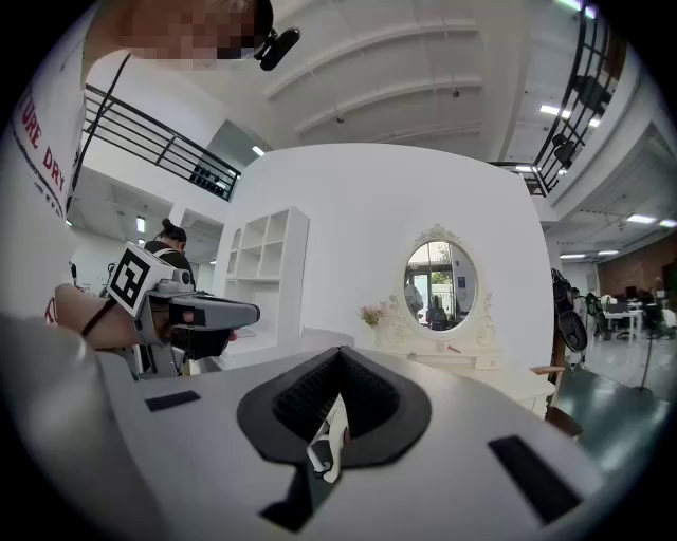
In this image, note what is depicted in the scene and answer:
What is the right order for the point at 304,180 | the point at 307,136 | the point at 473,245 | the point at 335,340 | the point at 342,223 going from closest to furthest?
1. the point at 473,245
2. the point at 335,340
3. the point at 342,223
4. the point at 304,180
5. the point at 307,136

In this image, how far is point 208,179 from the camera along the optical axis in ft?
8.668

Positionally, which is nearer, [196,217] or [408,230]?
[408,230]

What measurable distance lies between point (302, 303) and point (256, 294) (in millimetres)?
573

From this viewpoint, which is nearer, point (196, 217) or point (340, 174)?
point (340, 174)

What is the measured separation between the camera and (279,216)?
1.410 m

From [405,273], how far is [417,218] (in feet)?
1.324

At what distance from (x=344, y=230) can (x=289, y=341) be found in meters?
1.035

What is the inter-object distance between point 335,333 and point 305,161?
6.762ft

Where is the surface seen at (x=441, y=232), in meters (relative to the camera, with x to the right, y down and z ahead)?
(0.670, -0.232, 0.930)

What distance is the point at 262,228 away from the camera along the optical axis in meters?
1.576

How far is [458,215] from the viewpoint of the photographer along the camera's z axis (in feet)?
2.971

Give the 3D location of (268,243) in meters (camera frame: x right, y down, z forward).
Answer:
(-0.648, -0.226, 1.372)

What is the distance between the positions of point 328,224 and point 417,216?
0.753 m

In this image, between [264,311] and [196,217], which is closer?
[264,311]

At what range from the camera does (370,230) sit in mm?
1192

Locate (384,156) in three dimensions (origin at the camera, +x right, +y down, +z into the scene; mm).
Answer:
(423, -1048, 1291)

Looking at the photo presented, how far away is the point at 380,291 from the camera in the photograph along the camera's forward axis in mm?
1066

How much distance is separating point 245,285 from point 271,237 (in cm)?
63.1

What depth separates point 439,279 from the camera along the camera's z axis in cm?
92.7

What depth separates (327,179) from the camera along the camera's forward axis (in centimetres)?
155.2

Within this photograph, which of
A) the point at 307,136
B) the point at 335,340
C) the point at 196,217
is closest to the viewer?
the point at 335,340

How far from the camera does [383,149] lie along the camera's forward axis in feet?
4.331
